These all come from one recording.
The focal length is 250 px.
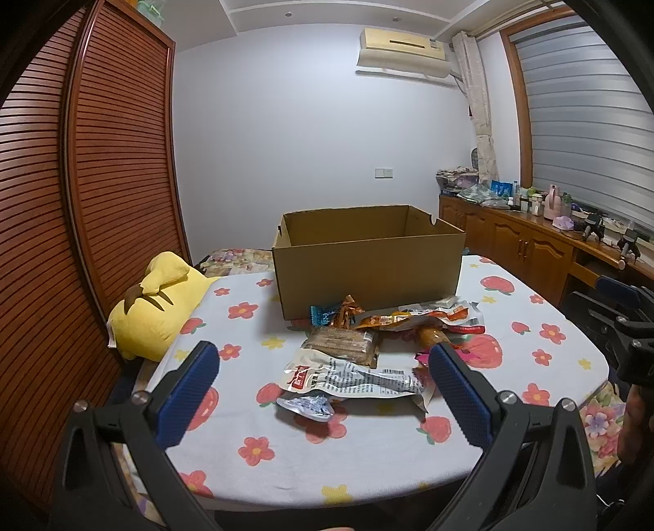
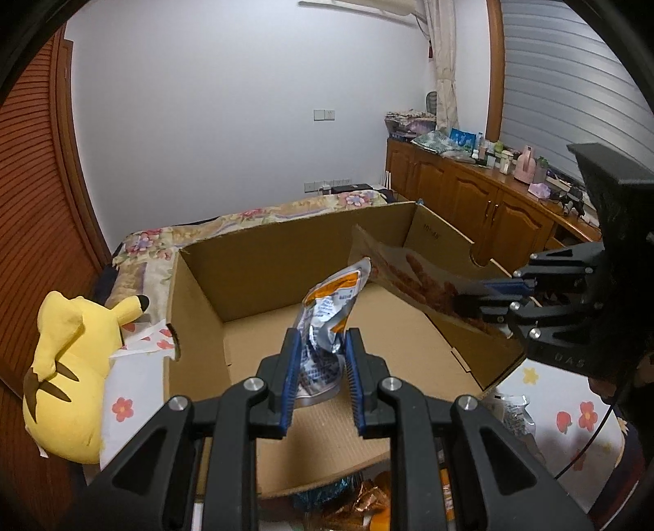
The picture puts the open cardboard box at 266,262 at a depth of 28cm.
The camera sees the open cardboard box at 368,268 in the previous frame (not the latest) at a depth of 36cm.
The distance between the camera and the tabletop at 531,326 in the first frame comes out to 30cm.
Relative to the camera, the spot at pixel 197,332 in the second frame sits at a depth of 21cm.
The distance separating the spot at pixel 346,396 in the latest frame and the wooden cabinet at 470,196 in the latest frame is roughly 151cm.
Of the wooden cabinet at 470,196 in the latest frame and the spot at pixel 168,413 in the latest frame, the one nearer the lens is the spot at pixel 168,413 in the latest frame.
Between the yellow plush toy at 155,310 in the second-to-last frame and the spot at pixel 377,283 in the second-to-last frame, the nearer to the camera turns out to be the spot at pixel 377,283 in the second-to-last frame.
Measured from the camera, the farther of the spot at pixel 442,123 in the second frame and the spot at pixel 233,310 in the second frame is the spot at pixel 442,123 in the second frame.
